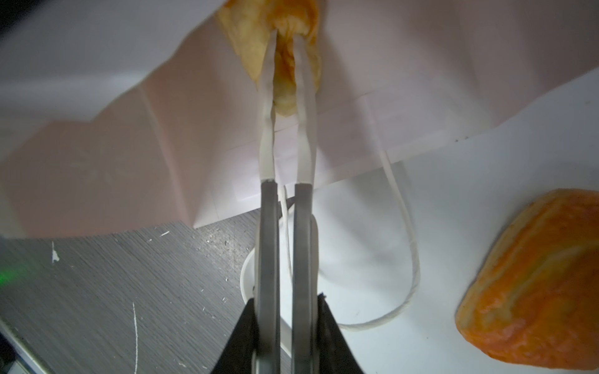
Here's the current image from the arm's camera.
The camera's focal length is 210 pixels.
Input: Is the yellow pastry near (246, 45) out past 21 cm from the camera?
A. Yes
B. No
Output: B
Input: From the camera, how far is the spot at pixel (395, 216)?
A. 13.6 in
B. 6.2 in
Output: B
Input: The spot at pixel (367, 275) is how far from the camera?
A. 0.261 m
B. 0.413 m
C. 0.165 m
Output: C
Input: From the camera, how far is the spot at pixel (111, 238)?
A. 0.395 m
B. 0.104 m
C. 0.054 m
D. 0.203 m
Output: D
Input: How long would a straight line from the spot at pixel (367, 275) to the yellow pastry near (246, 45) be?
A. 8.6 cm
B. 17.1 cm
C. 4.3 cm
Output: B
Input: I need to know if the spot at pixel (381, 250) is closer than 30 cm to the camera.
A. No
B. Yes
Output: B
